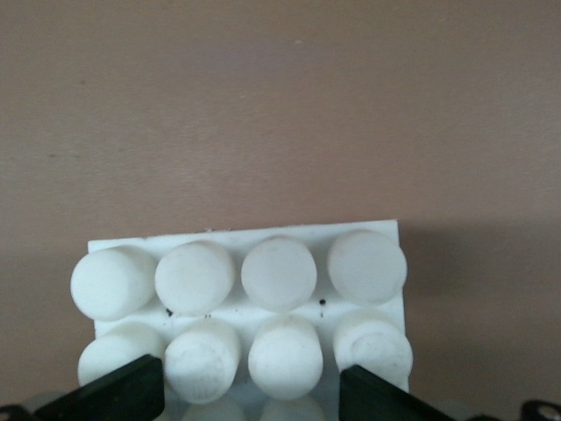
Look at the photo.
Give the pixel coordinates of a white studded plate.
(245, 289)
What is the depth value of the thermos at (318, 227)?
I can't tell, because I don't see any thermos.
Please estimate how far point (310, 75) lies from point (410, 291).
10.1 centimetres
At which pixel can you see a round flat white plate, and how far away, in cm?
I can't find the round flat white plate in this picture.
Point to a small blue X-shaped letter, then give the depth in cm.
The camera can't see the small blue X-shaped letter from here.
